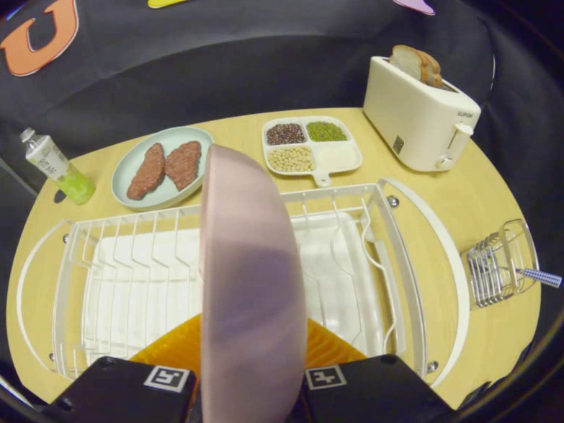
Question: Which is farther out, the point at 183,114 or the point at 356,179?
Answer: point at 183,114

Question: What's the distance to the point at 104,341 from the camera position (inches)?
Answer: 8

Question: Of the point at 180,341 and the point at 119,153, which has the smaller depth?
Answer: point at 180,341

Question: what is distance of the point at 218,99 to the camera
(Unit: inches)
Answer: 19

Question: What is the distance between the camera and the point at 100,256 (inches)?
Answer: 11

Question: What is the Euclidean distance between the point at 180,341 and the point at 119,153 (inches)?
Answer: 22

